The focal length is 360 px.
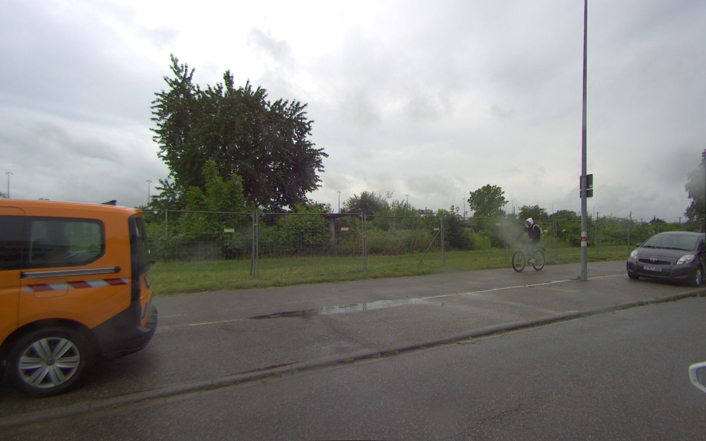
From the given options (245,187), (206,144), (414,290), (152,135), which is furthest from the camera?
(245,187)

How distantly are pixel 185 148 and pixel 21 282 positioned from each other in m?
21.8

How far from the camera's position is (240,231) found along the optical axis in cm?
1718

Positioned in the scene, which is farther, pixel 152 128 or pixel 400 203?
pixel 400 203

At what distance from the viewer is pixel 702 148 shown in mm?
56995

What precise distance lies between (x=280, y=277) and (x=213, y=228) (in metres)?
9.98

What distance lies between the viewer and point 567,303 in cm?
715

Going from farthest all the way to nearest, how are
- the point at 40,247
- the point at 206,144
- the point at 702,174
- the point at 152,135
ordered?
the point at 702,174
the point at 152,135
the point at 206,144
the point at 40,247

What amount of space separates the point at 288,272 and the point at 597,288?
26.0 feet

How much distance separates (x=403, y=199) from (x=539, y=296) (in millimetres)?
21148

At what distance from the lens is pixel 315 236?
1891 centimetres

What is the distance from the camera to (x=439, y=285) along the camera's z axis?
29.8 feet

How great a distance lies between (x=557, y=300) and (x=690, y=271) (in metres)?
6.28

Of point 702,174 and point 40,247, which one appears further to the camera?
point 702,174

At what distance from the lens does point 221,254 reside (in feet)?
53.7

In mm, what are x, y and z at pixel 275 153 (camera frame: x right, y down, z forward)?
(-5414, -4489, 24381)

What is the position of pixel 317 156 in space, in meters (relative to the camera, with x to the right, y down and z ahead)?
(-2.88, -4.88, 27.69)

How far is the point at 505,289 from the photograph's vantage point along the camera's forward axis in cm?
854

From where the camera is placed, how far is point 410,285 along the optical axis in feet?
29.4

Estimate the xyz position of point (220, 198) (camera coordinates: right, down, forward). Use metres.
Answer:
(-6.29, -1.09, 16.87)

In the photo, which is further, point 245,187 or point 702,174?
point 702,174

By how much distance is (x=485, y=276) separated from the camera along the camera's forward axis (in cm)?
1057

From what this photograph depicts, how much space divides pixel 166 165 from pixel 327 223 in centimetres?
1227
